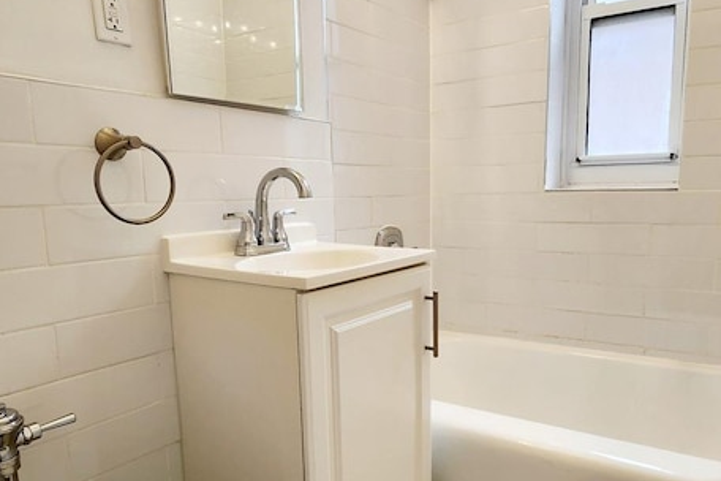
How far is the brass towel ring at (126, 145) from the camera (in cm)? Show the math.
Edges: (134, 134), (134, 227)
Real size ≈ 18.4 cm
Size in the image = 227 - 134 = 93 px
Focal length ≈ 530 px
Depth = focal length * real size / size in the image = 530 * 18.4 / 93 = 104.9 cm
